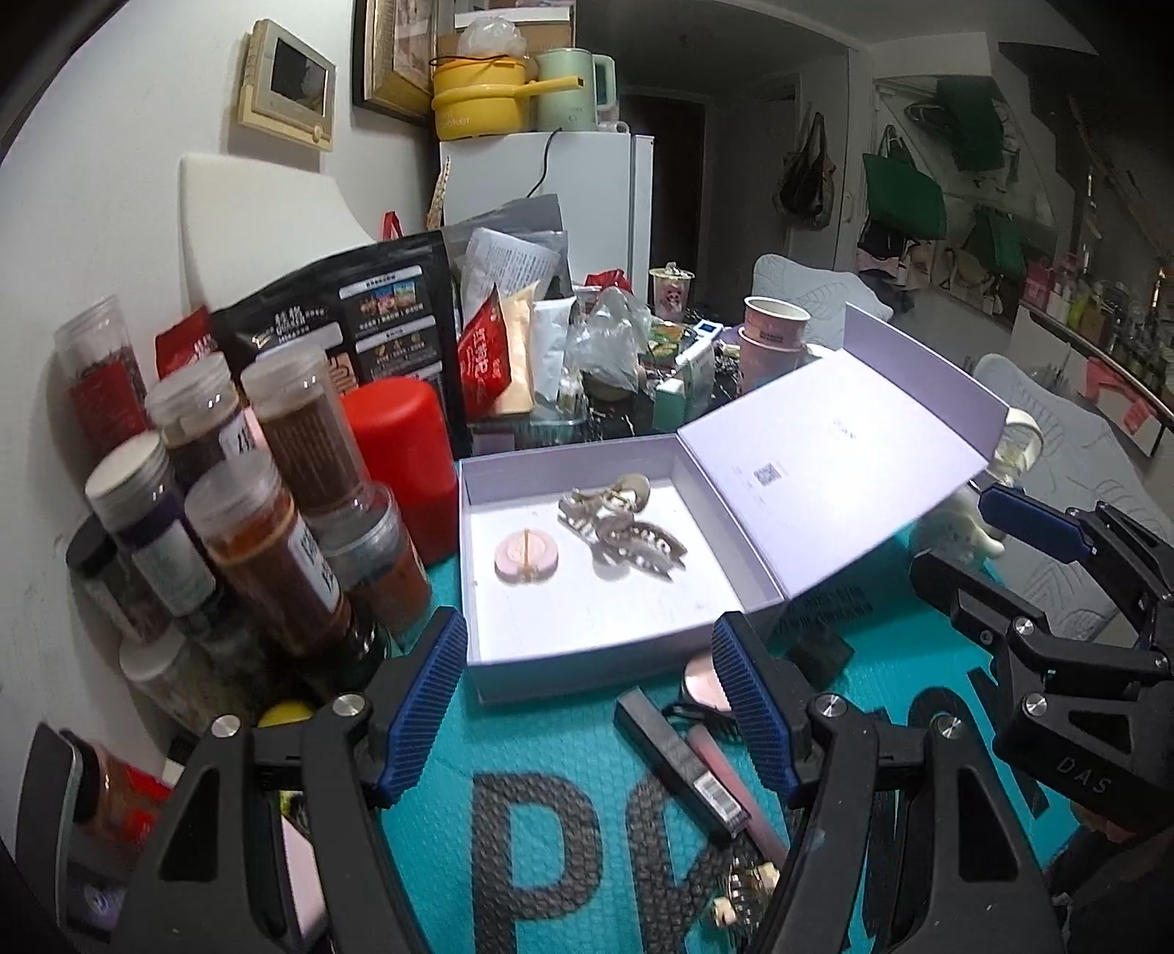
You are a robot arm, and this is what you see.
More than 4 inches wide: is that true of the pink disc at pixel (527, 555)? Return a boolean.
false

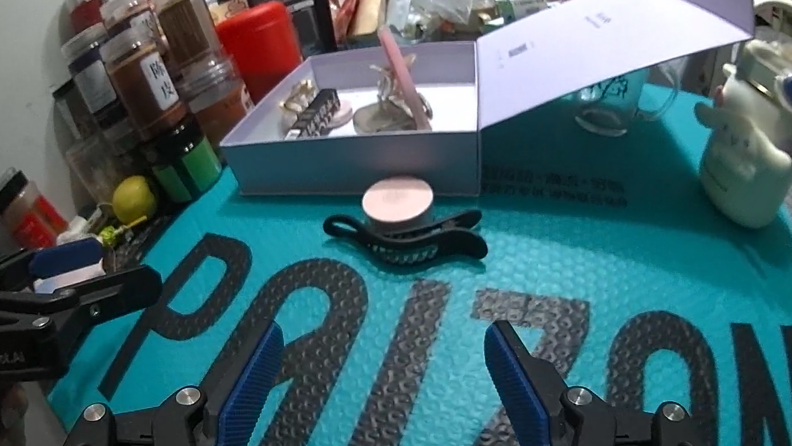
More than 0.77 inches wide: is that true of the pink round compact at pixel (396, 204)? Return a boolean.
true

